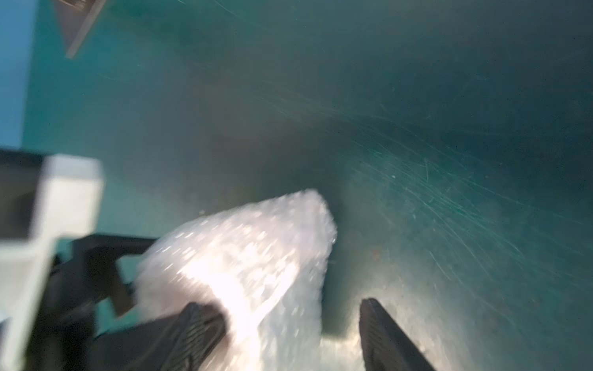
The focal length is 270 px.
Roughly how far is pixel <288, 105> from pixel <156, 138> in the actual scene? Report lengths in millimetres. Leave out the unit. 168
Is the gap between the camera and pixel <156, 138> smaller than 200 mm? no
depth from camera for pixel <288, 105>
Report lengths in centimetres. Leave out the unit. 21.8
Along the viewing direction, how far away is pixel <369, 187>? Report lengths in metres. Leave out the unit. 0.194
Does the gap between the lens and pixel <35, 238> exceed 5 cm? yes
